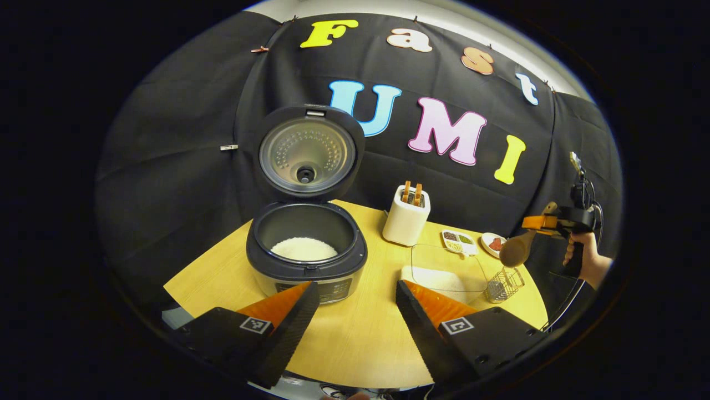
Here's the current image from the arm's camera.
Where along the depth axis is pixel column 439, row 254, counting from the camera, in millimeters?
The camera is 526 mm from pixel column 439, row 254.
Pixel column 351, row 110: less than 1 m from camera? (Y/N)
Y
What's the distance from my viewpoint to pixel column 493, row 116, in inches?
About 21.0 in from the camera.
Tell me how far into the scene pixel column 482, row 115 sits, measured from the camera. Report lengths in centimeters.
Its depth is about 54.9 cm.
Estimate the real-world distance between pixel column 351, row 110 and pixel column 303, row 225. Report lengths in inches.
23.1 in
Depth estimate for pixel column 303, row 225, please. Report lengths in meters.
0.419 m from the camera.
